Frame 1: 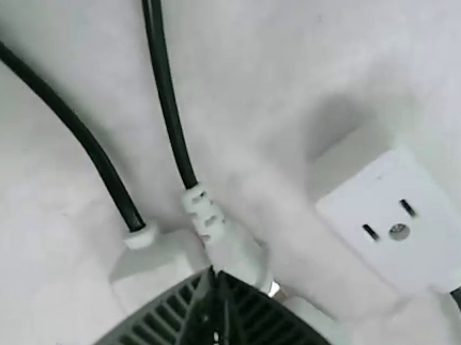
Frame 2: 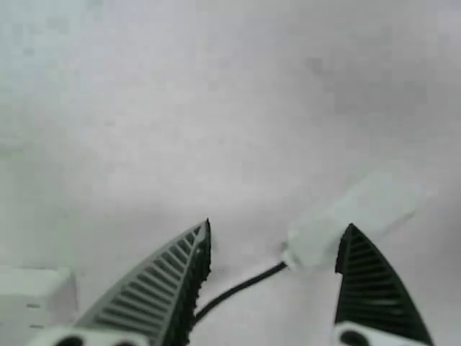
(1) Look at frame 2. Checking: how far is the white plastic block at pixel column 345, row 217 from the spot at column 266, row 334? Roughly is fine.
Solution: Straight line: 3 inches.
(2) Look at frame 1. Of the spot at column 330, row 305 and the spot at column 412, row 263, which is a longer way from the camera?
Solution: It's the spot at column 330, row 305.
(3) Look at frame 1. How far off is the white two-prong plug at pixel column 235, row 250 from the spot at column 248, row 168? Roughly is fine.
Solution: 1 inch
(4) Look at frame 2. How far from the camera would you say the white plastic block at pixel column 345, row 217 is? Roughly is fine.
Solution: Estimated at 6 inches.
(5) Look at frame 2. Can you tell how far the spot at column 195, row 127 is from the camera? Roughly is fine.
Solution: I'd say 6 inches.
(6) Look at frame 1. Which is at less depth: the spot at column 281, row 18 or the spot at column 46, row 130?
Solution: The spot at column 281, row 18, by the look of it.
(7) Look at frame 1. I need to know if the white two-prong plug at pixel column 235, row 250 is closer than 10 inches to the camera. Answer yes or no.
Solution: Yes
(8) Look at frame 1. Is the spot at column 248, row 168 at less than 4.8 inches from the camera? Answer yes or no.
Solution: No
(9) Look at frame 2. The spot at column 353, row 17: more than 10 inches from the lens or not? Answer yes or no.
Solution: No
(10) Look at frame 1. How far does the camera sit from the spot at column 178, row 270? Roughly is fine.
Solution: Estimated at 6 inches.
